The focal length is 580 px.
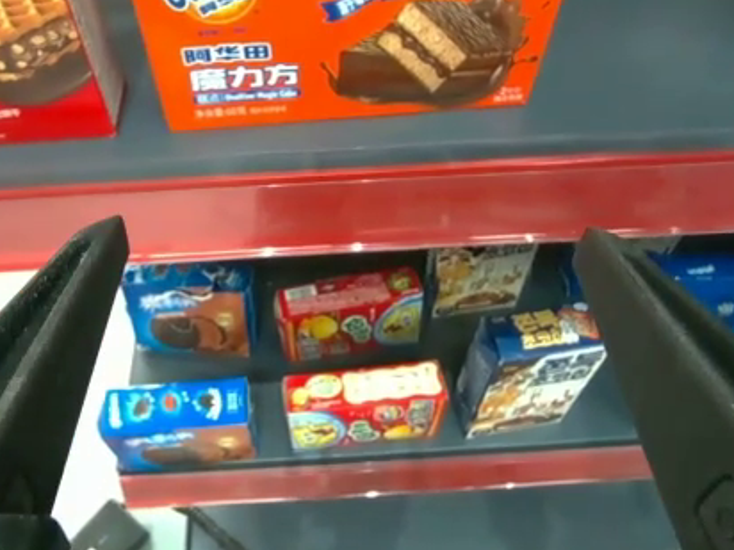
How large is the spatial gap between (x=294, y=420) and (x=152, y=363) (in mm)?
194

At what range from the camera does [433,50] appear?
0.842 feet

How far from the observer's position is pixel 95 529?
0.934 m

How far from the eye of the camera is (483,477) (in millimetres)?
599

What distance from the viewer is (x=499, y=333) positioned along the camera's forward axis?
50.3 cm

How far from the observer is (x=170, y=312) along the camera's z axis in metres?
0.592

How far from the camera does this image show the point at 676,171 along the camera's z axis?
27.9 centimetres

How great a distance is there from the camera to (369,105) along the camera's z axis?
0.275 m

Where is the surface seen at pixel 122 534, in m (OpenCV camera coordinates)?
(-0.407, 0.434, 0.933)

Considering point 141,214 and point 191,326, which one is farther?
point 191,326

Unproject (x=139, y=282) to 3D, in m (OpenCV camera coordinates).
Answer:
(-0.226, 0.007, 0.563)

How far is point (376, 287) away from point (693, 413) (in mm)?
506

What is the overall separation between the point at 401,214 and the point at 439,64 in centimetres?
6.8

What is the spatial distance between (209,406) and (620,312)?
0.459 m

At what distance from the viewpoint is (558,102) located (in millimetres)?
290

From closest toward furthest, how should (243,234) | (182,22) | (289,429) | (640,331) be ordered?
1. (640,331)
2. (182,22)
3. (243,234)
4. (289,429)

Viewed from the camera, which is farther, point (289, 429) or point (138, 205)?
point (289, 429)
